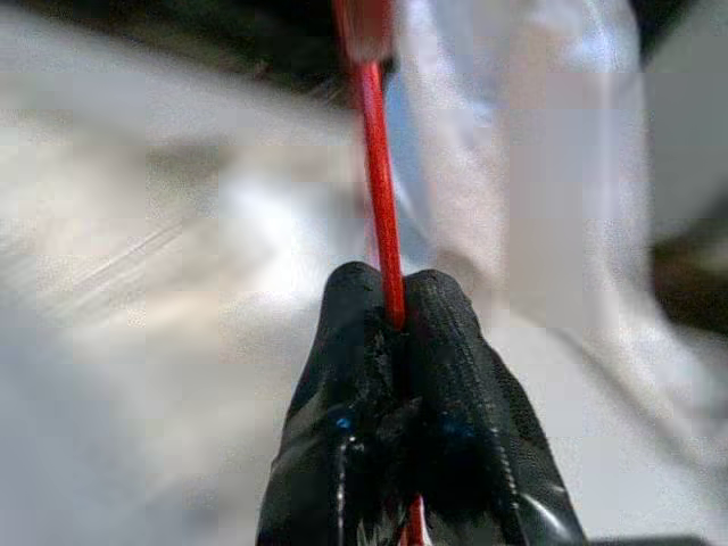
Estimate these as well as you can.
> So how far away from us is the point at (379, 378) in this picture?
6.3 centimetres
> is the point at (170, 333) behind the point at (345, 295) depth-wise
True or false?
True
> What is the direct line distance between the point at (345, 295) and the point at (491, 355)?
2.6 centimetres
